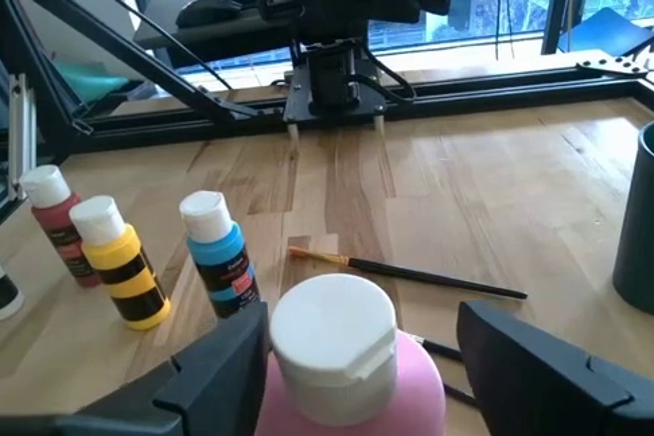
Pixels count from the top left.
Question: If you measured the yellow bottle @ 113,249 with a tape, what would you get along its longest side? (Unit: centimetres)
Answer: It measures roughly 10.0 centimetres.

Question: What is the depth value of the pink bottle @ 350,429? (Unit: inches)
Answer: Close to 3.8 inches.

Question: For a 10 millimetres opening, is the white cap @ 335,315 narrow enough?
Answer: no

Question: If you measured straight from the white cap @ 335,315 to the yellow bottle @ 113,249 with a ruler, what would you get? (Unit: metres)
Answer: Straight line: 0.229 metres.

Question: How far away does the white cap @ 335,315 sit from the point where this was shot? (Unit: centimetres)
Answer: 9.2 centimetres, roughly.

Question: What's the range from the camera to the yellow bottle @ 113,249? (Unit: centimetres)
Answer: Around 27.4 centimetres.

